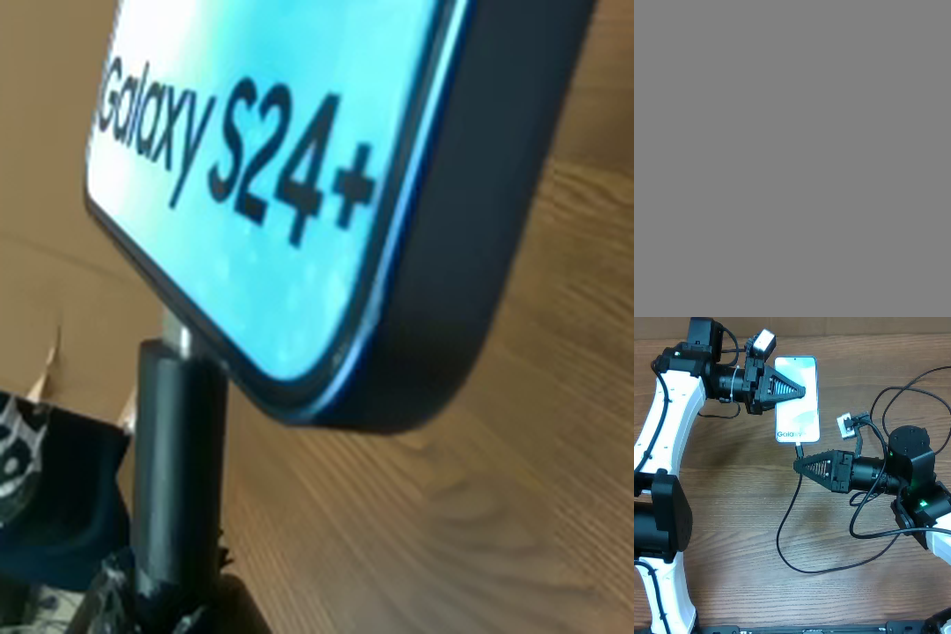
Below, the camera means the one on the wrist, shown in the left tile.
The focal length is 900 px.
Judging from the image, the charger located at x=177, y=453 is about 1 inch long.
Looking through the camera, the charger located at x=177, y=453 is about 3 inches away.
